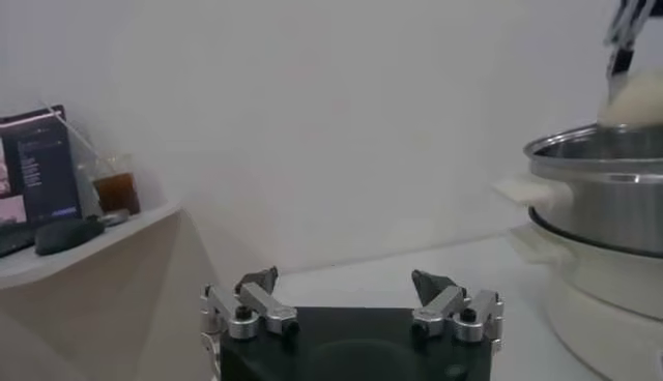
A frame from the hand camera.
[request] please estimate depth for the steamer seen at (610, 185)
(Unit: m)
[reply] 0.259 meters.
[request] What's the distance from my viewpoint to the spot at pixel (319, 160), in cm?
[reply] 70.3 centimeters.
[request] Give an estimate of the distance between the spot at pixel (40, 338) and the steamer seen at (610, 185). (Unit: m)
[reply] 1.181 meters.
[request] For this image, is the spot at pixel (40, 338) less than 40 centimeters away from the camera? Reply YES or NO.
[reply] NO.
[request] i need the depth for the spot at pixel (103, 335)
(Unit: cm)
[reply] 83.2 centimeters.
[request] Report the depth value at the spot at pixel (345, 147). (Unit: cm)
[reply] 69.3 centimeters.
